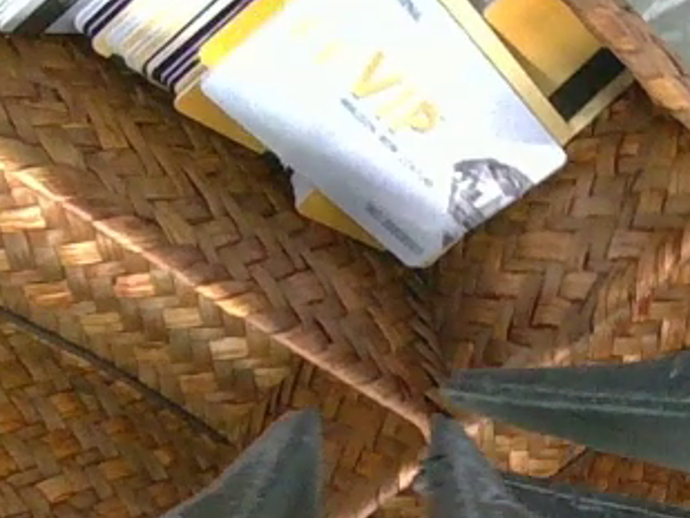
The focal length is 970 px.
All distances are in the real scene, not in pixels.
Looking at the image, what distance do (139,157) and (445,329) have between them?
9.7 cm

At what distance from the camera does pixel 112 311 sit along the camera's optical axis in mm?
302

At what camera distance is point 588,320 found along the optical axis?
0.719 feet

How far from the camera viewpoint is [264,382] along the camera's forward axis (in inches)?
12.68

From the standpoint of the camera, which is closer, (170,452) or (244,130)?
(244,130)

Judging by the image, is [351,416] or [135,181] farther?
[351,416]

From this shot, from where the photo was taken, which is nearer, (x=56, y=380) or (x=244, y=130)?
(x=244, y=130)

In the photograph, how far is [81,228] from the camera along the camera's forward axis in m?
0.28

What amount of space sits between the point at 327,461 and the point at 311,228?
67mm

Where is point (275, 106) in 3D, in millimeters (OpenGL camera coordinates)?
(-16, 35, -229)

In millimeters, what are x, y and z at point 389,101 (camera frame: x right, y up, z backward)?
(11, 38, -237)

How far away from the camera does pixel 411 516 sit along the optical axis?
36.1cm

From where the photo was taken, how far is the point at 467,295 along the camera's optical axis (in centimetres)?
26.8

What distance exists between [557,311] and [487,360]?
24mm

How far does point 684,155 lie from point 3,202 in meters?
0.18

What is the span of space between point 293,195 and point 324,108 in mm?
39

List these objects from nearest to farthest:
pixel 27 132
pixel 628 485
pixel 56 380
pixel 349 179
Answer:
pixel 27 132 < pixel 349 179 < pixel 56 380 < pixel 628 485

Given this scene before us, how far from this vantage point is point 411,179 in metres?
0.26

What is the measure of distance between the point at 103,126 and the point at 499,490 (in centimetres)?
14.3

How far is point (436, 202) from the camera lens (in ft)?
0.86

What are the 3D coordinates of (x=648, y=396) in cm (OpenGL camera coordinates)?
(5.4, -2.4, -16.5)

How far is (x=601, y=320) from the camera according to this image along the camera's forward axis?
216 millimetres

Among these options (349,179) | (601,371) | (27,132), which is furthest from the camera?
(349,179)
